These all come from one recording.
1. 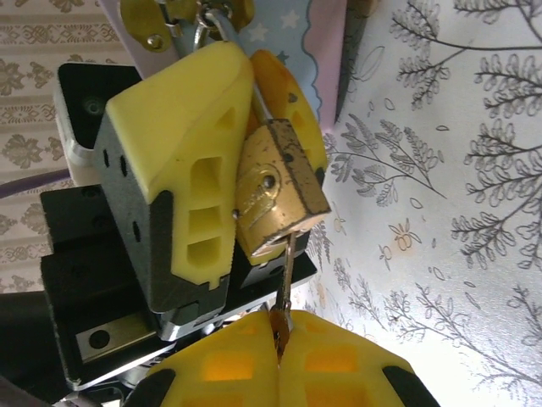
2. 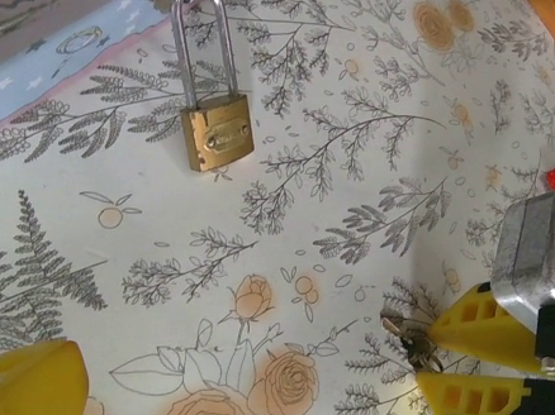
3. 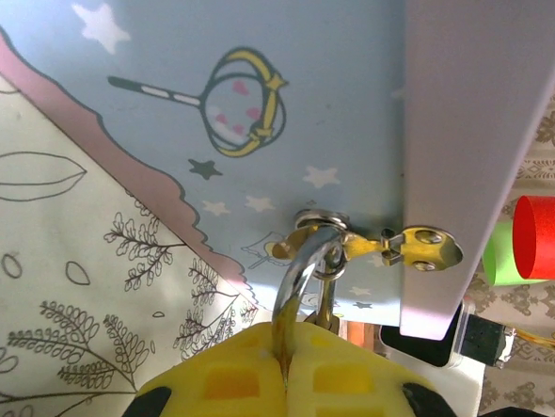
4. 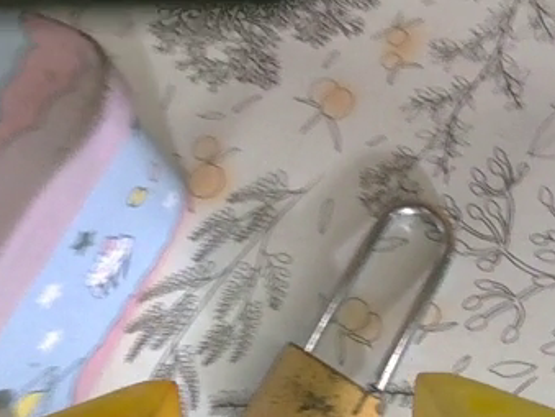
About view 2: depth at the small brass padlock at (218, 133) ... 201 millimeters
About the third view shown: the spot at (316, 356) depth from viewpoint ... 73 millimeters
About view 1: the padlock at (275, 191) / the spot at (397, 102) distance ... 63 millimeters
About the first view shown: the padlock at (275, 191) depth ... 79 millimeters
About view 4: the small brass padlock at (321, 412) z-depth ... 160 millimeters
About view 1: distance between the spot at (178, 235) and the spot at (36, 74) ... 744 millimeters
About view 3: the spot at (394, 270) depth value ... 103 millimeters
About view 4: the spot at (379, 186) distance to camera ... 191 millimeters
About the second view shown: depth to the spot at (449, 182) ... 296 millimeters
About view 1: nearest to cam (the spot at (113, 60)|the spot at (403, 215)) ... the spot at (403, 215)
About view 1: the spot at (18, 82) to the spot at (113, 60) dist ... 182 millimeters
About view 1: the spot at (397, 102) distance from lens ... 114 millimeters
